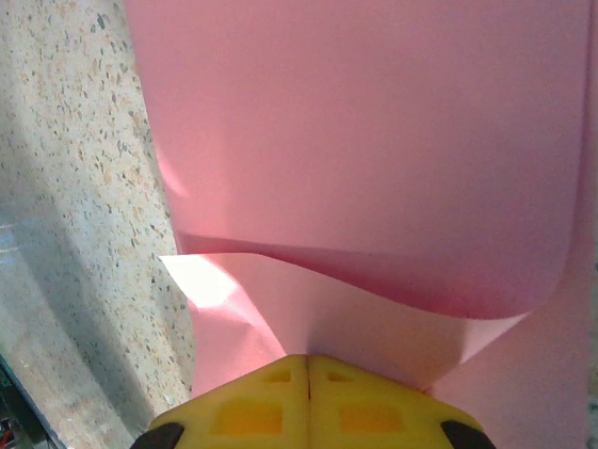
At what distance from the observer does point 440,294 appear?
7.0 centimetres

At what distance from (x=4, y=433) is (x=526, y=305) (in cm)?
45.3

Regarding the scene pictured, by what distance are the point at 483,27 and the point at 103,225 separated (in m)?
0.142

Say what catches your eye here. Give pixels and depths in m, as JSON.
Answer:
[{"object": "sheet", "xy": [368, 121], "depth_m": 0.071}]

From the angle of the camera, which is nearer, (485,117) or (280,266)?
(485,117)

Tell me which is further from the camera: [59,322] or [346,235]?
[59,322]

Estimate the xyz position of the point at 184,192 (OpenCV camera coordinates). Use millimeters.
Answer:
(-31, -9, 112)

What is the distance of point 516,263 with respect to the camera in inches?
2.36

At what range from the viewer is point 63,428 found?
0.282 metres

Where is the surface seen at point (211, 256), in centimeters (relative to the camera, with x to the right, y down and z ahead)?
(-2.3, 0.8, 11.0)

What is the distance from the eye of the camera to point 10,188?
0.233 meters

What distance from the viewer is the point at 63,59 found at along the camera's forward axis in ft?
0.481

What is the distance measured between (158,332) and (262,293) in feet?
0.209

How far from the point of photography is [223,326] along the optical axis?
0.376ft

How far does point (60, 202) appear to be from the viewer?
0.182 metres

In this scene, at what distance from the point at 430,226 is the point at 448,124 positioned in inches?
0.66

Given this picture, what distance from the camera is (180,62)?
10.0 cm

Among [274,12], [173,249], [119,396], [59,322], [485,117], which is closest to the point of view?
[485,117]
